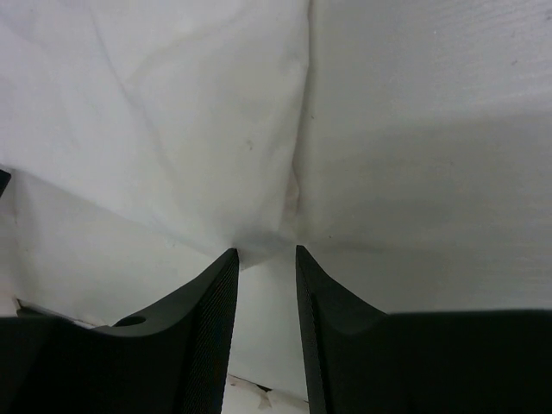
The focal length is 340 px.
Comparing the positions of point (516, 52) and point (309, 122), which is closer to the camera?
point (516, 52)

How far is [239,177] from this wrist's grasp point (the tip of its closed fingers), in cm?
3.7

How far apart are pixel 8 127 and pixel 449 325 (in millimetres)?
389

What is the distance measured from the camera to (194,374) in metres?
0.068

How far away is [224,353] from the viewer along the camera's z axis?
0.348 feet

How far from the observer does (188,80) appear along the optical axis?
0.156 m

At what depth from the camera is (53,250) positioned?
0.342 m

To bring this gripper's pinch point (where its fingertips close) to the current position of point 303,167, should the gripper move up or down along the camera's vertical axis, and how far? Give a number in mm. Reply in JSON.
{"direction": "up", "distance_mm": 37}

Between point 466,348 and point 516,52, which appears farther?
point 516,52

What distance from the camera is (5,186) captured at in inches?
13.12

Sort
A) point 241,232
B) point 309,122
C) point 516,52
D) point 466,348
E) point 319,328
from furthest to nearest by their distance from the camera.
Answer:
1. point 241,232
2. point 309,122
3. point 516,52
4. point 319,328
5. point 466,348

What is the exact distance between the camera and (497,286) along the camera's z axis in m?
0.115

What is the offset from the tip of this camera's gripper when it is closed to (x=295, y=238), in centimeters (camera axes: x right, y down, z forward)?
(1.3, -0.6, 0.9)

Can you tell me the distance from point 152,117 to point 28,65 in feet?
0.492

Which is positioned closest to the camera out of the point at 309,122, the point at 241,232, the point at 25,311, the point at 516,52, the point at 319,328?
the point at 319,328

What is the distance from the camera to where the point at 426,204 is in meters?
0.120

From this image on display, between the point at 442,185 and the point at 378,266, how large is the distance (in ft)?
0.139

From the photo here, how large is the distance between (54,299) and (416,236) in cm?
42.2

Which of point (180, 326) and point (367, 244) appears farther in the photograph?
point (367, 244)

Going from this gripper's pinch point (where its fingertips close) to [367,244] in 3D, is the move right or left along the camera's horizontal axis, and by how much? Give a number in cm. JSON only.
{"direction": "right", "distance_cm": 4.2}

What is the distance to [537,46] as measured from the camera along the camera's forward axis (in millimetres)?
90

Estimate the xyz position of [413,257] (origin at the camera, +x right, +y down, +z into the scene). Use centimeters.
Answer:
(5.2, 1.8, 12.9)

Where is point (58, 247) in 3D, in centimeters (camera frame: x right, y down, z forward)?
(-21.8, 3.8, 33.4)

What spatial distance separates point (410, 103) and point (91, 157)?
0.213m

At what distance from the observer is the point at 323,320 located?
0.240 ft

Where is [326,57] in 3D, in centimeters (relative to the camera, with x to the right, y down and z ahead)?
(1.8, -5.6, 12.3)

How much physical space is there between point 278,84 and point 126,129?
11.2cm
